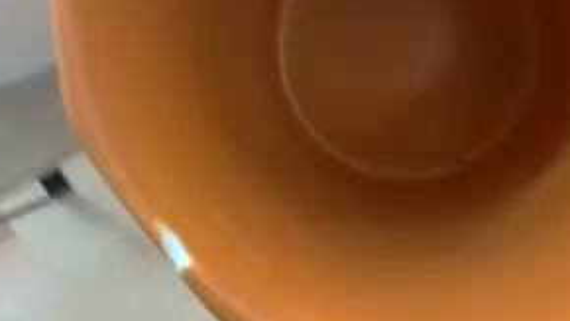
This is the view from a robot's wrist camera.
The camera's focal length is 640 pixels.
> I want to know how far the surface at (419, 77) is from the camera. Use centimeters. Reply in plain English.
The z-distance from the camera to the surface at (419, 77) is 15.3 centimeters.
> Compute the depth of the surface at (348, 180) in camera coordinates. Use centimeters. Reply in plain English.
The surface at (348, 180) sits 14.4 centimeters from the camera.
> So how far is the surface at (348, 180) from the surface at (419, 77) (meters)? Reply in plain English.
As the crow flies, the surface at (348, 180) to the surface at (419, 77) is 0.031 meters.
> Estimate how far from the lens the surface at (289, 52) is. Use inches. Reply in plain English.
Along the camera's viewing axis, the surface at (289, 52) is 6.1 inches out.
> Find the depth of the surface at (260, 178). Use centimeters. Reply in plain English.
Seen from the camera, the surface at (260, 178) lies at a depth of 11.0 centimeters.
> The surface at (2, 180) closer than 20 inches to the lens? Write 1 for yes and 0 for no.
1
